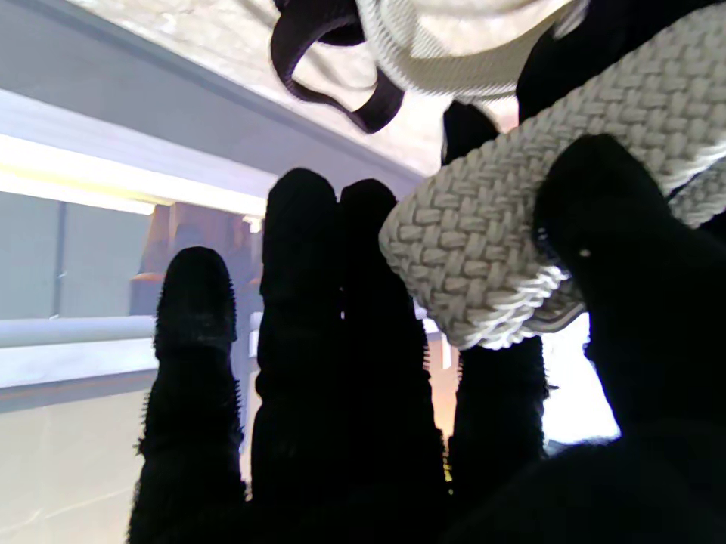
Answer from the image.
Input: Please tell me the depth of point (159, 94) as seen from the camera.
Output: 37.4 centimeters.
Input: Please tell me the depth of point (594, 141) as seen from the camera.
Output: 8.1 centimeters.
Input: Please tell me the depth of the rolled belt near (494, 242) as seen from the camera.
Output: 8.0 centimeters.
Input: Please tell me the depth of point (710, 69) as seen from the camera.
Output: 8.6 centimeters.
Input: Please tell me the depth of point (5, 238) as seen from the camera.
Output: 28.3 centimeters.
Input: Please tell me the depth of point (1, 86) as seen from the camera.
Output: 28.6 centimeters.
